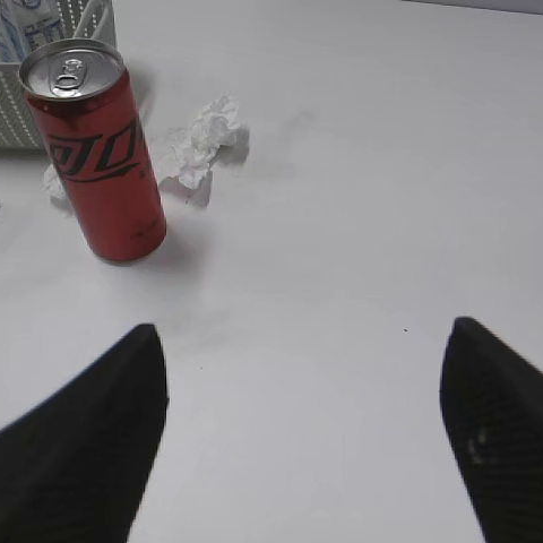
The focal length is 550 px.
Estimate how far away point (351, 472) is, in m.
0.304
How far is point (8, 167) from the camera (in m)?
0.436
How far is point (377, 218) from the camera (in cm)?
42.1
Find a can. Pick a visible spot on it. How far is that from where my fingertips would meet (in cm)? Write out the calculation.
Where the fingertips would meet: at (308, 367), depth: about 12.1 cm
Can: at (76, 79), depth: about 28.7 cm
Forward = object depth - fingertip depth = 28.7 - 12.1 = 16.6 cm
Right of the fingertips: about -12.0 cm
Down from the fingertips: about -11.3 cm
Distance = sqrt(forward^2 + right^2 + down^2) = sqrt(16.6^2 + (-12.0)^2 + (-11.3)^2) = 23.4 cm
